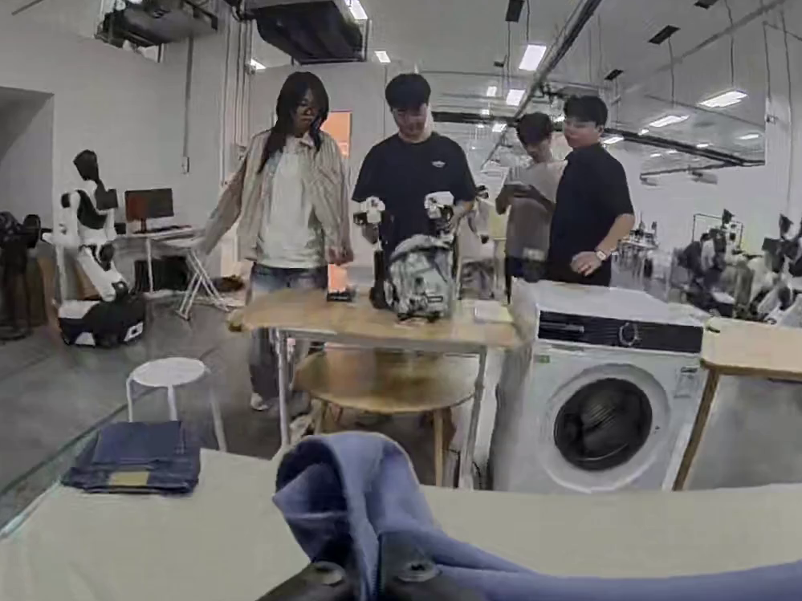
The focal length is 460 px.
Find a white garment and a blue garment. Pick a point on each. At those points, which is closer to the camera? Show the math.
White garment: at (292, 237), depth ≈ 189.5 cm
Blue garment: at (132, 456), depth ≈ 85.9 cm
Compare the depths: 85.9 < 189.5
Closer to the camera: blue garment
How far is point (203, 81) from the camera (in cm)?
521.2
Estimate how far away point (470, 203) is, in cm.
193.8
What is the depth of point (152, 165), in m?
5.19
